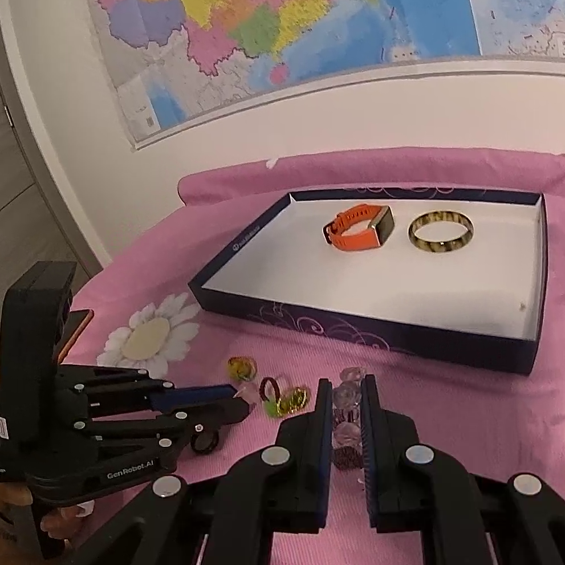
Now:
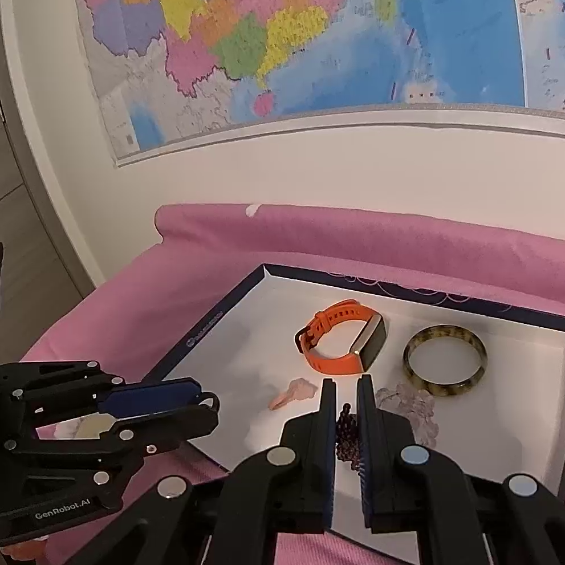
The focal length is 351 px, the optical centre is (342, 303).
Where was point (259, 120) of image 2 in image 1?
[275, 87]
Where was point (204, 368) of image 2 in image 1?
[248, 265]
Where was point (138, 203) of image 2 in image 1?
[157, 181]
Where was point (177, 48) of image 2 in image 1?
[198, 35]
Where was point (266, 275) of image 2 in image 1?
[292, 200]
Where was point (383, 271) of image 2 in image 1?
[387, 184]
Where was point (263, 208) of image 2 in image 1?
[281, 160]
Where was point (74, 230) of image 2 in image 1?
[87, 224]
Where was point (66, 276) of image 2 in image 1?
[81, 268]
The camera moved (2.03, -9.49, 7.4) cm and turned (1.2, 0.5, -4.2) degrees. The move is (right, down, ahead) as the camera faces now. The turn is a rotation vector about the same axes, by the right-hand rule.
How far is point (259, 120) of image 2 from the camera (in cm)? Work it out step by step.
Match in image 1: (275, 87)
Lens distortion: too large to triangulate
Depth ≈ 36.8 cm
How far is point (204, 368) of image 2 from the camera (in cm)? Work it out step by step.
Match in image 1: (248, 265)
Lens distortion: too large to triangulate
Depth ≈ 28.3 cm
